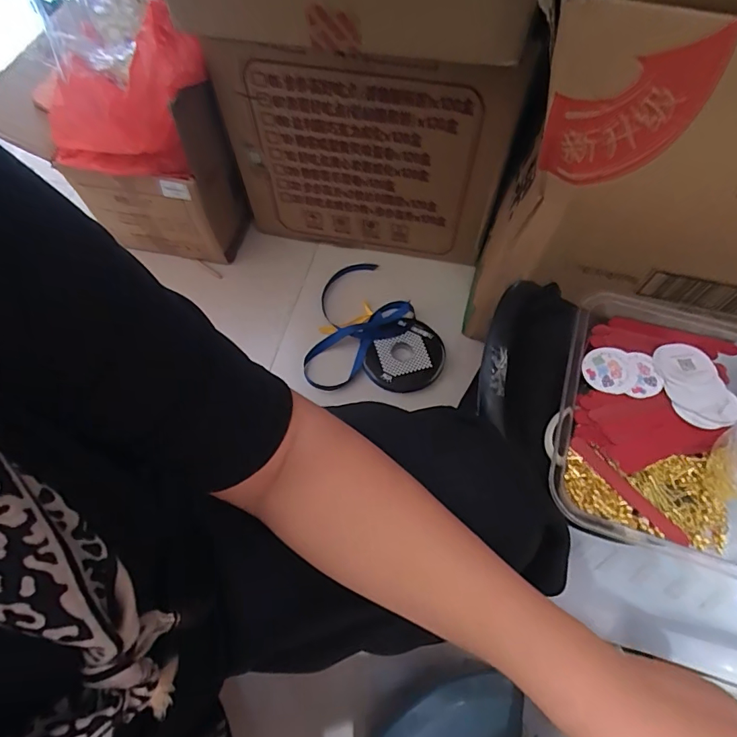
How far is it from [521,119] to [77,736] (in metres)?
0.758

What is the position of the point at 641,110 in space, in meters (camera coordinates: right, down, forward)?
(0.255, -0.240, 0.431)

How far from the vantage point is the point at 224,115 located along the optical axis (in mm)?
741

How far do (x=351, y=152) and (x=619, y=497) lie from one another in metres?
0.625

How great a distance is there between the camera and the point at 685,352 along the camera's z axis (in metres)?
0.511

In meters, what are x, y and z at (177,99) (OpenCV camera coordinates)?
(-0.272, -0.383, 0.657)

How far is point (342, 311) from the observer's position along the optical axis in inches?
35.74

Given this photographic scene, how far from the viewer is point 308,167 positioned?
2.658ft

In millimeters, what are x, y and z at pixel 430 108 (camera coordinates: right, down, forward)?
(87, -363, 647)

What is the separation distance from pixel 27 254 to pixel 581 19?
457 mm

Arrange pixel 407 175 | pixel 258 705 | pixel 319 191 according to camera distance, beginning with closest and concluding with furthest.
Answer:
pixel 258 705 < pixel 407 175 < pixel 319 191

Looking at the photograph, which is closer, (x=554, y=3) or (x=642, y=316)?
(x=554, y=3)

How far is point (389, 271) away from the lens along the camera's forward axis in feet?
3.089

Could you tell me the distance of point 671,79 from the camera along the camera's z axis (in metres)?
0.408

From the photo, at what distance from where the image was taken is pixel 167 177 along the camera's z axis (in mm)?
783

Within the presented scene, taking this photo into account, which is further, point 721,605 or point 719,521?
point 721,605

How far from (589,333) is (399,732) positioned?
0.446 m

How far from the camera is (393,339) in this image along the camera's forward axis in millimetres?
858

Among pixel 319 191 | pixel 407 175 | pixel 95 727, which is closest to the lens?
pixel 95 727

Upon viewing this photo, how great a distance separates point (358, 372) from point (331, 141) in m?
0.386

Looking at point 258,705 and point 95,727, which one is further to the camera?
point 258,705

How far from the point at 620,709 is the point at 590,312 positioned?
1.303 feet

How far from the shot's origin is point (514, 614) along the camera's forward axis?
0.246 m
